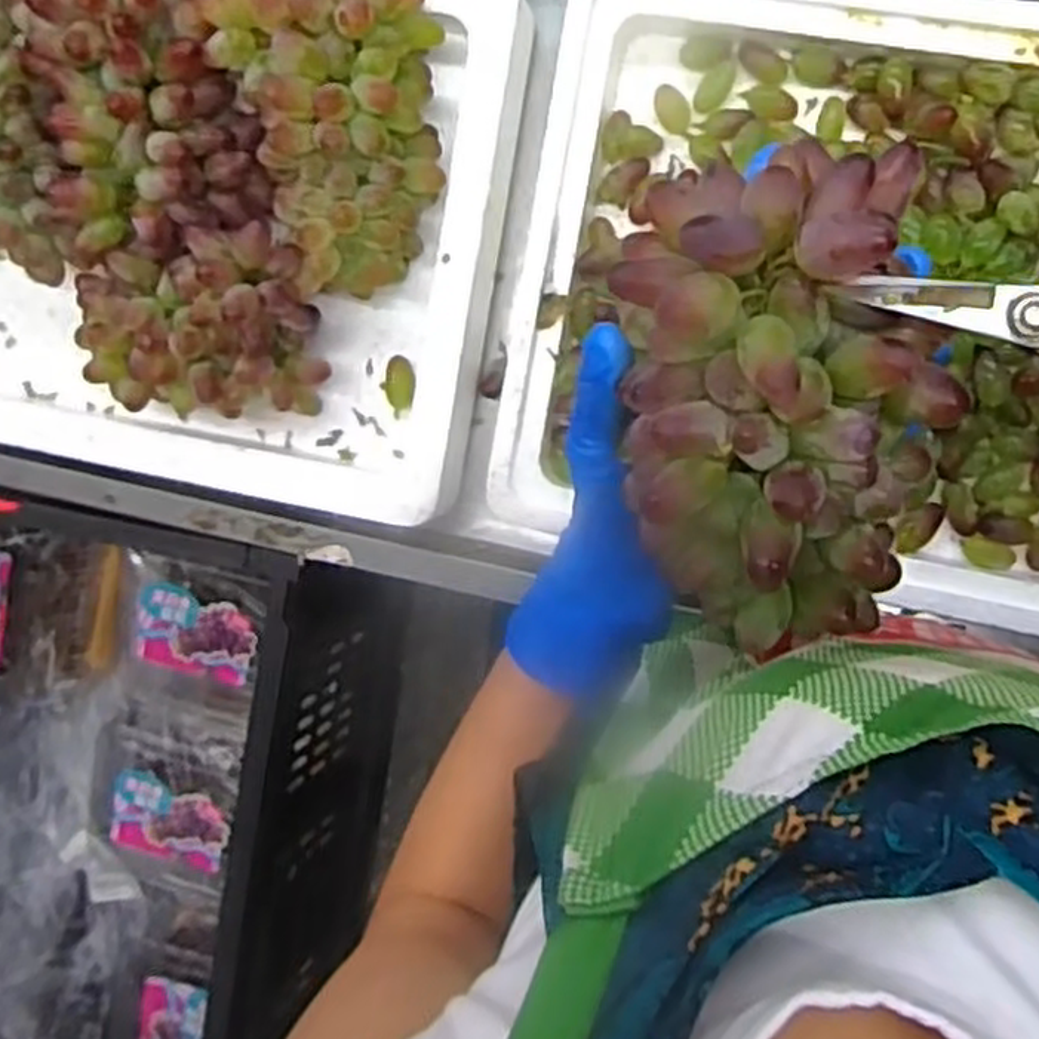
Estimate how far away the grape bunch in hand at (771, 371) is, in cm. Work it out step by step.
Edge pixels: (768, 148), (768, 657)
Actual size ≈ 15.9 cm
Size in pixels = 657 - 148 = 509 px
Focal length ≈ 990 px
Distance = focal length × actual size / size in pixels = 990 × 15.9 / 509 = 30.9 cm
